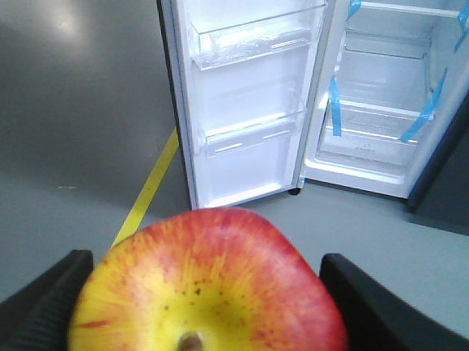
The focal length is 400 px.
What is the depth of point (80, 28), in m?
2.246
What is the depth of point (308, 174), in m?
1.439
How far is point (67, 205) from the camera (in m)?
1.475
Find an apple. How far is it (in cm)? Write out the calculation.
Pixel: (205, 301)
Endpoints: (78, 298), (330, 298)
Apparent size = 330 - 78 = 252 px
Real size ≈ 6.1 cm
Distance = focal length · real size / apparent size = 400 · 6.1 / 252 = 9.7 cm
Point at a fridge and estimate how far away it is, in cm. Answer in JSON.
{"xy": [293, 57], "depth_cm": 94.7}
